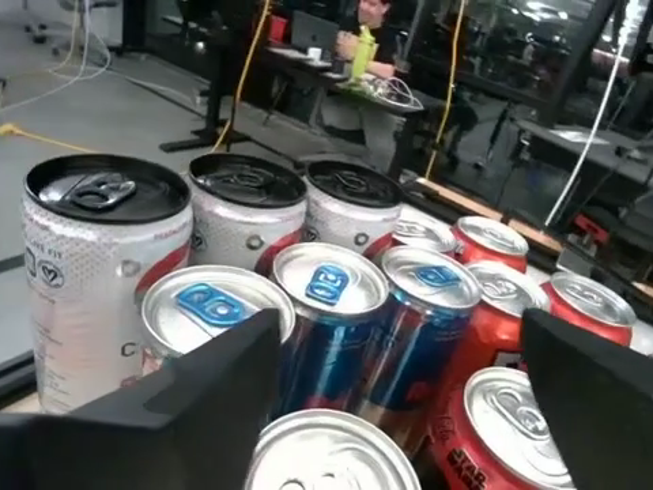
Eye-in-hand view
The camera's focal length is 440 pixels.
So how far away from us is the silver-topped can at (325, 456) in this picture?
~5.3 inches
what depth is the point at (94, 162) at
~7.2 inches
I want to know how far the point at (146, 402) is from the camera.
~2.5 inches
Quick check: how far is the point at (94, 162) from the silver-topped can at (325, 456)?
~5.7 inches
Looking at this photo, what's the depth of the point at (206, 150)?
~113.6 inches
